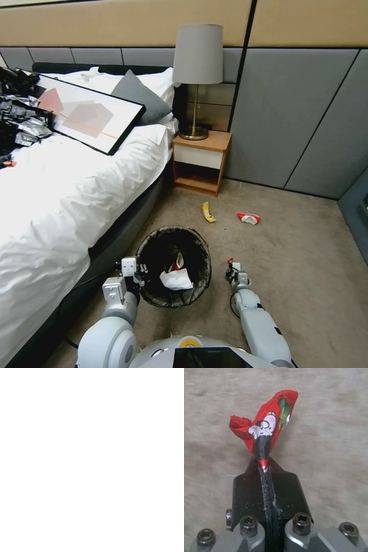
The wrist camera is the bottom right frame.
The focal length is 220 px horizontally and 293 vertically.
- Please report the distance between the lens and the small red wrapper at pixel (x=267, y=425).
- 13.1 centimeters.
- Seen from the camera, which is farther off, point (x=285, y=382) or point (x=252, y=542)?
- Point (x=285, y=382).
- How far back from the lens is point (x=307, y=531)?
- 9.4 centimeters.
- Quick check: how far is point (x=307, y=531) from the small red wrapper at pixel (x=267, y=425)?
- 5.7 centimeters.
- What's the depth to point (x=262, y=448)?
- 12.8 centimeters.
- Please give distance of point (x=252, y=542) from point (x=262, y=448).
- 5.0 centimeters.
